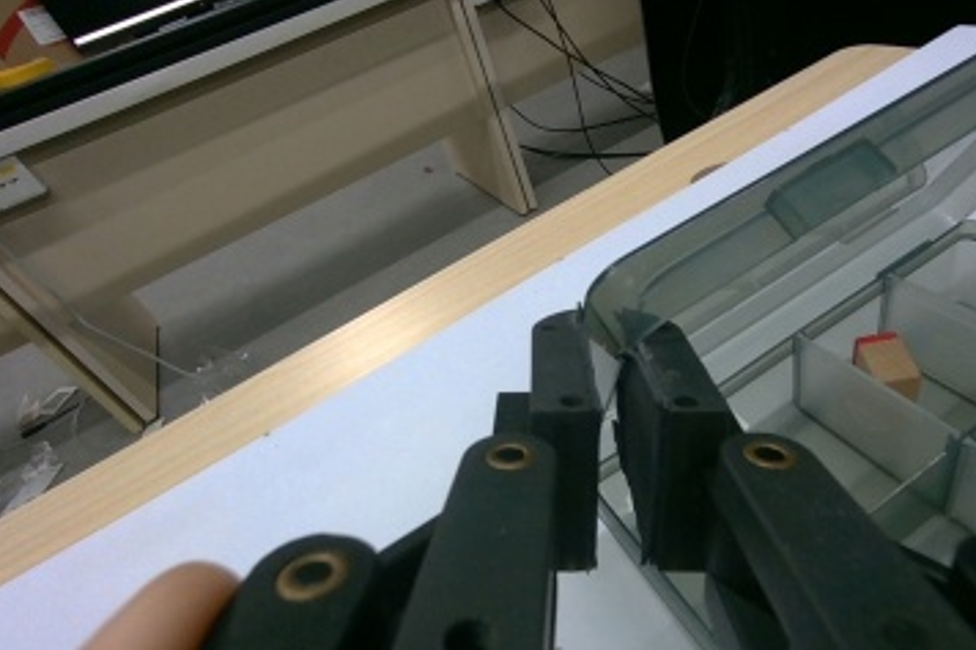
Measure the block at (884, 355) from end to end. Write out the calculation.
Real size ≈ 2.2 cm
Edges: (860, 341), (918, 376)
Size in the image = sqrt((918 - 860)^2 + (376 - 341)^2) = 68 px
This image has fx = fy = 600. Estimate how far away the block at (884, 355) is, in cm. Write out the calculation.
Distance = focal length * real size / size in the image = 600 * 2.2 / 68 = 19.4 cm
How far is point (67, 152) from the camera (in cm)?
122.4
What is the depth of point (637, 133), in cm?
204.0
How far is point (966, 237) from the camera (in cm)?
24.2
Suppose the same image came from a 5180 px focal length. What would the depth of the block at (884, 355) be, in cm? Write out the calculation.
Distance = focal length * real size / size in the image = 5180 * 2.2 / 68 = 167.6 cm
